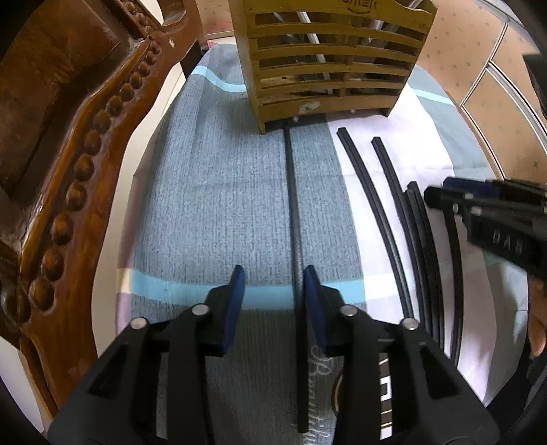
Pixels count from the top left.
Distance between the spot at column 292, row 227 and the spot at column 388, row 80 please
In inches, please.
roughly 6.1 inches
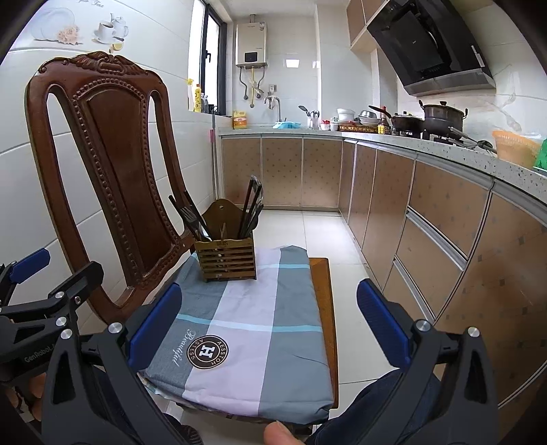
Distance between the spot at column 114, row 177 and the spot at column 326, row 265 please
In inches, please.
roughly 22.4 inches
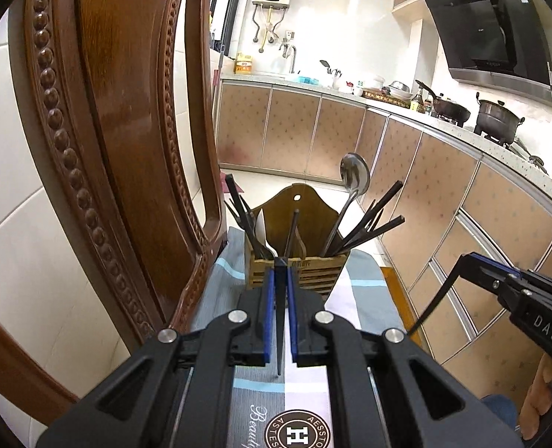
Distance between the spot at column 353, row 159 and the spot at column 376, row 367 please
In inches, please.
roughly 12.0 inches
